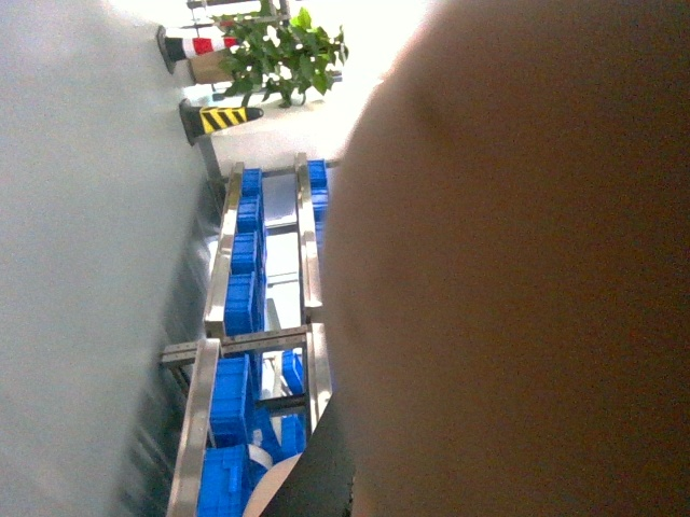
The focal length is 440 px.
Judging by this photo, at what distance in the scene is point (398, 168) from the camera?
6.5cm

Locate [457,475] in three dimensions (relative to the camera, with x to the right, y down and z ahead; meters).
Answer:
(0.015, 0.030, 0.063)

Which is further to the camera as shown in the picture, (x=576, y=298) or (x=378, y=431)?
(x=378, y=431)

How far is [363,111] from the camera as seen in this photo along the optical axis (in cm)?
7.9

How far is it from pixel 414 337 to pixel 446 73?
3.8 cm

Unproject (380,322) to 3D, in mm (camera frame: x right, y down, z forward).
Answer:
(4, 9, 68)

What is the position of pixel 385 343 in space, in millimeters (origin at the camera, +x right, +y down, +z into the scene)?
(5, 12, 68)

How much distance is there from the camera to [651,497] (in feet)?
0.170

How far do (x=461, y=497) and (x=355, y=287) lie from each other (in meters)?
0.036

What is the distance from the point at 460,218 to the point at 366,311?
0.023 metres

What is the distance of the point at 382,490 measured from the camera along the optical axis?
0.261 ft

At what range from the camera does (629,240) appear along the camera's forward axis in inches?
1.90

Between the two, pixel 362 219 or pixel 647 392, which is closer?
pixel 647 392

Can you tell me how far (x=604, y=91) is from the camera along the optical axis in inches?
1.98

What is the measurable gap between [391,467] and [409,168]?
0.051 metres

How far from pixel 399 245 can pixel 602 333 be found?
29 mm

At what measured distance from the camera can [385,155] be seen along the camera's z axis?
0.067m

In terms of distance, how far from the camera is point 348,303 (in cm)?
7.5

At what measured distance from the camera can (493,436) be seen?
0.058 metres
